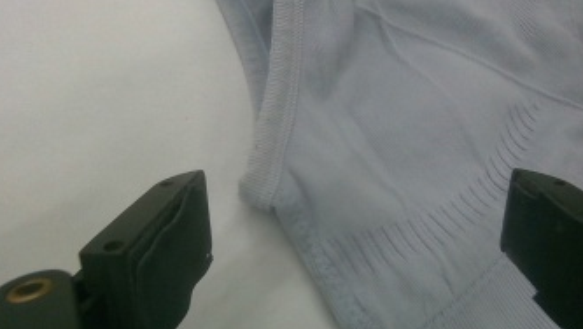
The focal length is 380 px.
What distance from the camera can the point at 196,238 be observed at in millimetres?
92

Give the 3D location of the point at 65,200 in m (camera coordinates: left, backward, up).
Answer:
(0.083, -0.146, -0.013)

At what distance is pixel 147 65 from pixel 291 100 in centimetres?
7.4

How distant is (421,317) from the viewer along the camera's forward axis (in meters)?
0.144

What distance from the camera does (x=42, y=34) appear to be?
180 millimetres

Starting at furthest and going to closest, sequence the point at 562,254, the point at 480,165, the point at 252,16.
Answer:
the point at 252,16 > the point at 480,165 > the point at 562,254

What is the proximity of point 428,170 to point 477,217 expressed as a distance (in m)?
0.031

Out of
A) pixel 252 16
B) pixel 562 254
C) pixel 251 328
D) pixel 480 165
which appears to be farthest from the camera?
pixel 252 16

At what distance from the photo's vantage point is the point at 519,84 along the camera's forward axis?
21.5 centimetres

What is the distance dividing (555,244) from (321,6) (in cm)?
14.4

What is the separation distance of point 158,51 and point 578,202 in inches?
6.96

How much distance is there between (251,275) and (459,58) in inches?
6.67

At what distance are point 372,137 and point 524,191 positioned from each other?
105mm

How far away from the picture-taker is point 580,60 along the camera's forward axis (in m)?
0.228

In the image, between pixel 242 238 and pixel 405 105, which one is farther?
pixel 405 105

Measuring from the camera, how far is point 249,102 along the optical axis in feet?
0.589

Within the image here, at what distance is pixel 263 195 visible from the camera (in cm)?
15.3

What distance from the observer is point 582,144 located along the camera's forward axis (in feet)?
0.648

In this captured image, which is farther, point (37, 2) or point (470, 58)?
point (470, 58)

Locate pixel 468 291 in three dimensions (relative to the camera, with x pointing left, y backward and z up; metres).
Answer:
(-0.074, -0.152, -0.053)

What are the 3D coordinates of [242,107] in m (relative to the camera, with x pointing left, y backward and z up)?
(0.022, -0.178, 0.026)

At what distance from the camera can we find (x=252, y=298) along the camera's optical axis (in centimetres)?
13.9

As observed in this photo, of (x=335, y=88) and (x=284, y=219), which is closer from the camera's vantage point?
(x=284, y=219)
